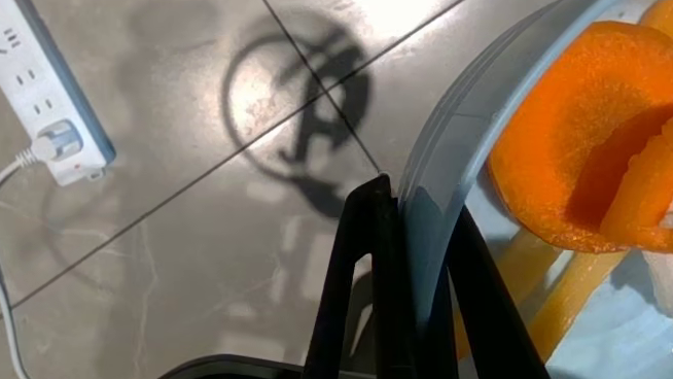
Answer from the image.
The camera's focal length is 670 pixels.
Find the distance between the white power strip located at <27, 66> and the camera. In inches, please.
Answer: 25.0 in
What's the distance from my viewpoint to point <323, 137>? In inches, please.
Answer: 27.2 in
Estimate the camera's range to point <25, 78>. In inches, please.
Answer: 25.1 in
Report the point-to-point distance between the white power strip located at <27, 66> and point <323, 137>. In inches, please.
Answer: 11.4 in
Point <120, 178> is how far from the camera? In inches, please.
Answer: 27.4 in
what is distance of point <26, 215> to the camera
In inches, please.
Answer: 27.6 in
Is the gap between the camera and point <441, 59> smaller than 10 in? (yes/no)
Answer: no
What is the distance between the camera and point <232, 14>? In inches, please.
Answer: 26.0 in
